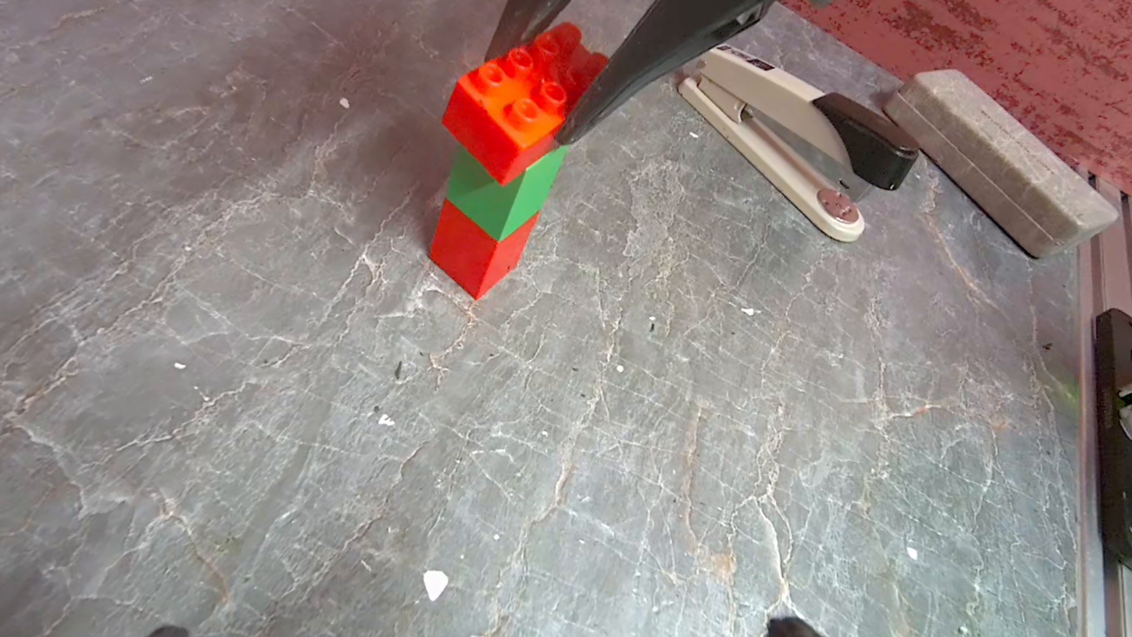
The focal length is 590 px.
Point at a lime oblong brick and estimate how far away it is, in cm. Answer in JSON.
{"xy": [499, 207], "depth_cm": 23.4}
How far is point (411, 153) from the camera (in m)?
0.318
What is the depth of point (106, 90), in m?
0.287
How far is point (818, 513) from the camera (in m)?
0.260
